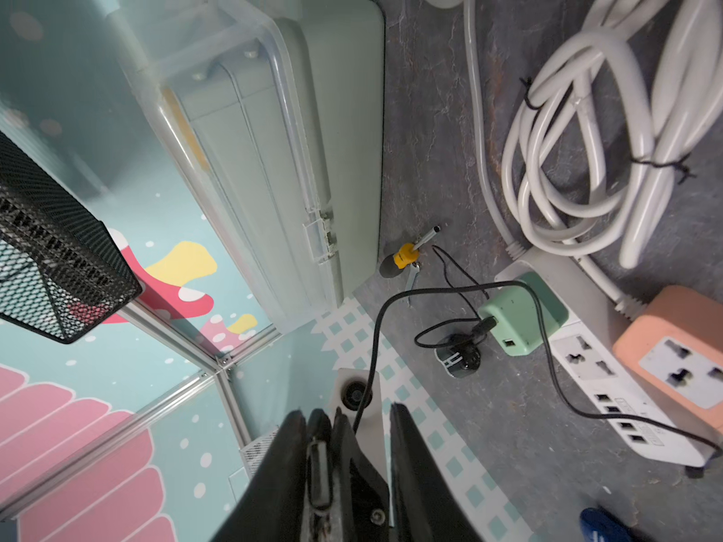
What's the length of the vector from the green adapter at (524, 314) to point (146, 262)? 0.572 m.
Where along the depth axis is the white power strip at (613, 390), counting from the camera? 0.232 m.
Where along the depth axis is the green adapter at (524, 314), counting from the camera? 0.221 m.
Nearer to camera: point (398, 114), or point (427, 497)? Point (427, 497).
